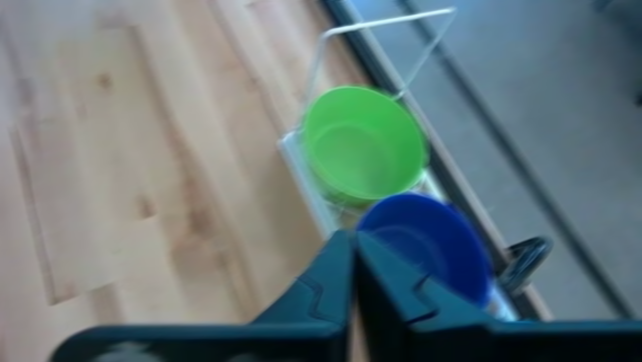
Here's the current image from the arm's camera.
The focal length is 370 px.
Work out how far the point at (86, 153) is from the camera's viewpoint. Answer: 0.33 m
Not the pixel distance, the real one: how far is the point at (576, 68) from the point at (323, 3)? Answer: 2.15 m
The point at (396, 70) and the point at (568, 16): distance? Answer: 1.41 m
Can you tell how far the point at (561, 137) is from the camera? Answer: 1.77 m
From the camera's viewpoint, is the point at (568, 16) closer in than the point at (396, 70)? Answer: nope
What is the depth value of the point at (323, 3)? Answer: 0.48 m
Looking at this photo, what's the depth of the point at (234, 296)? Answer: 0.31 m
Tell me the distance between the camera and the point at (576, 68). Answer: 2.04 m
